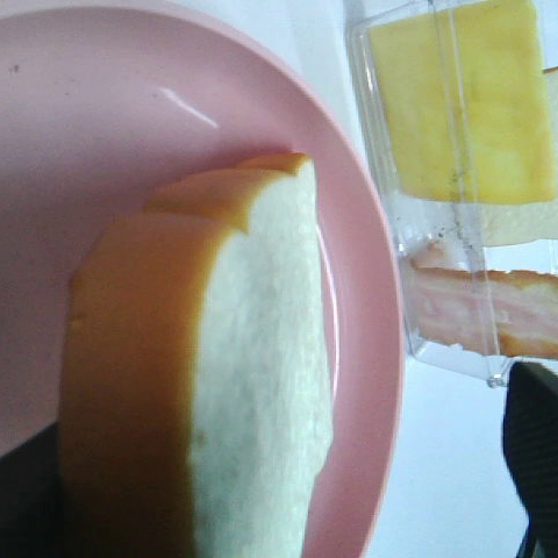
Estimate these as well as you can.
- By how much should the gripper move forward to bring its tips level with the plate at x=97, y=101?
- 5.3 cm
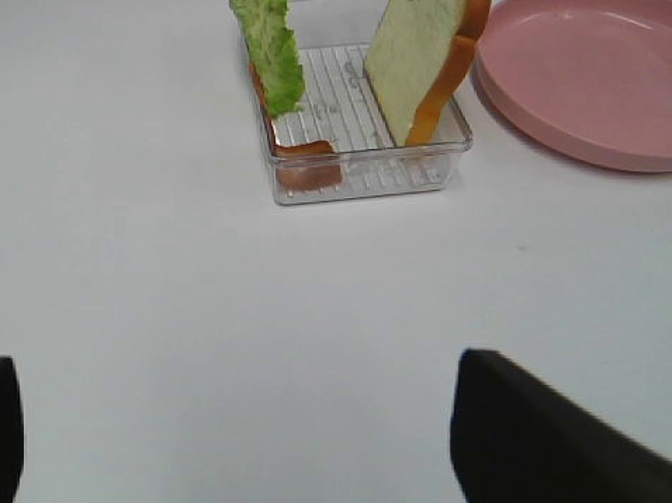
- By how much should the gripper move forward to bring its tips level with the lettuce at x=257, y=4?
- 42.9 cm
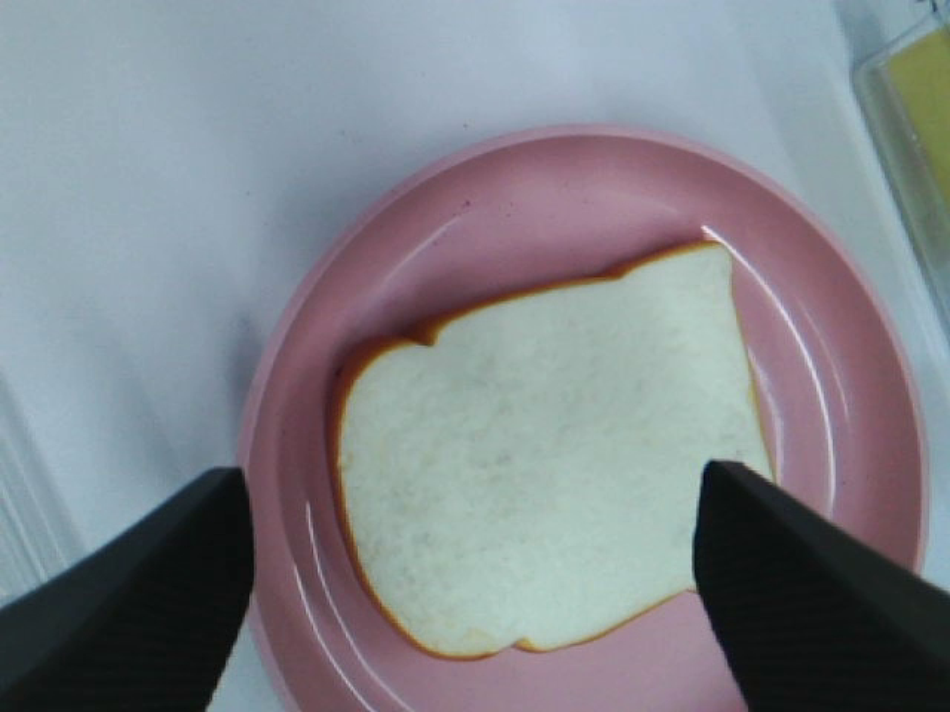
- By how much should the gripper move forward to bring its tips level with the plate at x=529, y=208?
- 12.5 cm
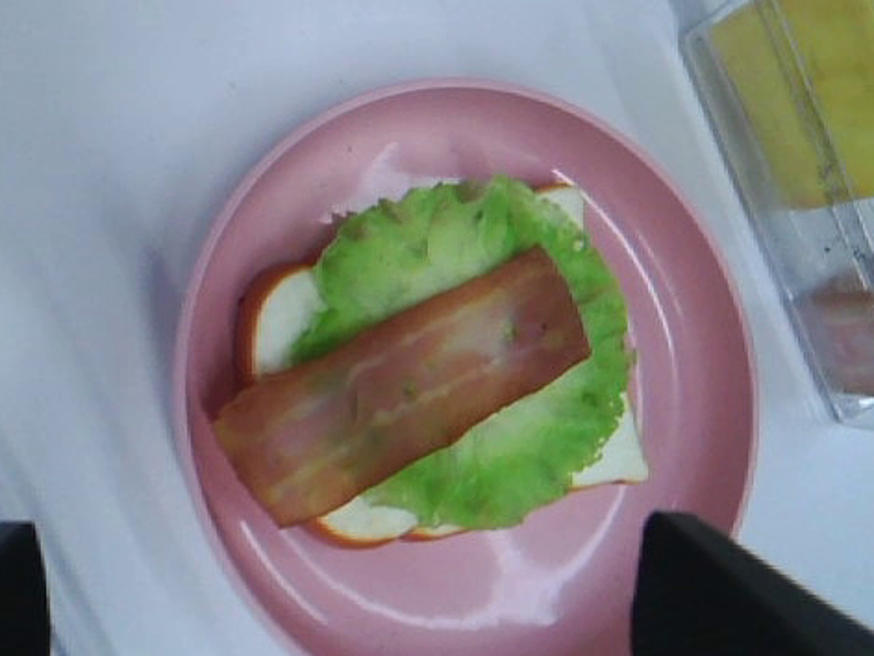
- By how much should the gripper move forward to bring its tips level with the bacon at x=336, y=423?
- 14.6 cm
